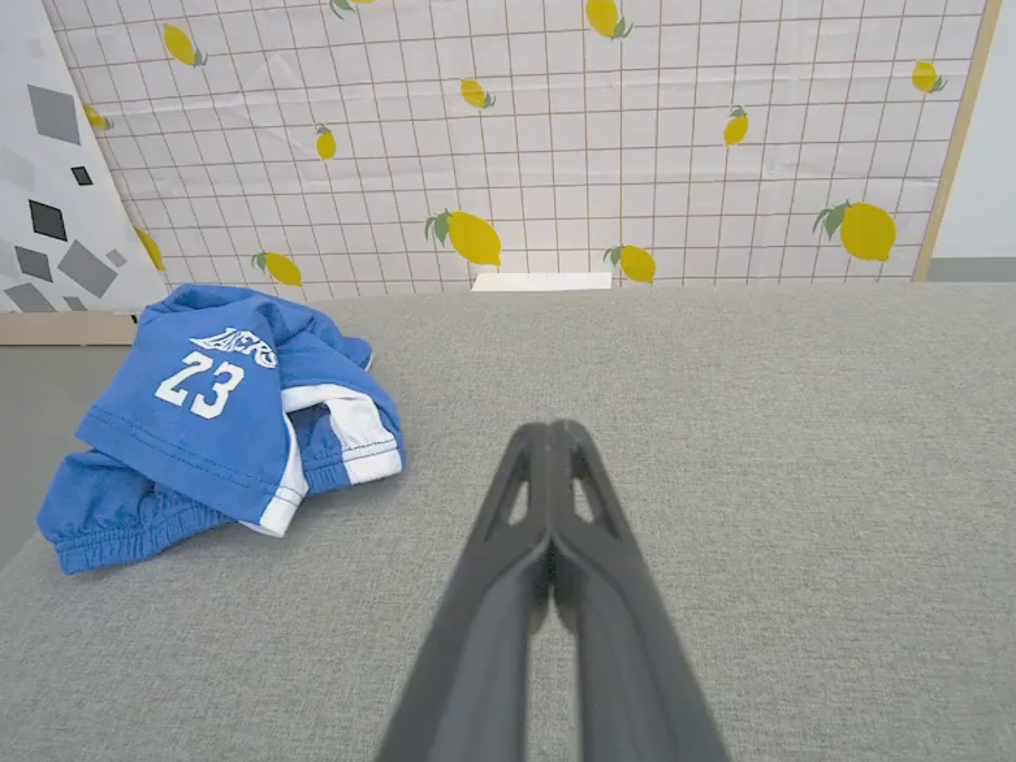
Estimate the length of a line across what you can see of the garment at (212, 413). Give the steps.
Real span ~ 15.7 cm
Edges: (78, 437), (377, 385)
Span in pixels = sqrt((377 - 78)**2 + (437 - 385)**2) = 303 px
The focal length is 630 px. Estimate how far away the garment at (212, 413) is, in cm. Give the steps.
Depth = focal length * real span / span in pixels = 630 * 15.7 / 303 = 32.6 cm
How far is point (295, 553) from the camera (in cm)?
29.6
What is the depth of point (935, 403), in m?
0.34
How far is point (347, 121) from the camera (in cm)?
91.3
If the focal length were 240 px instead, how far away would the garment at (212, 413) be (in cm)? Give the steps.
Depth = focal length * real span / span in pixels = 240 * 15.7 / 303 = 12.4 cm
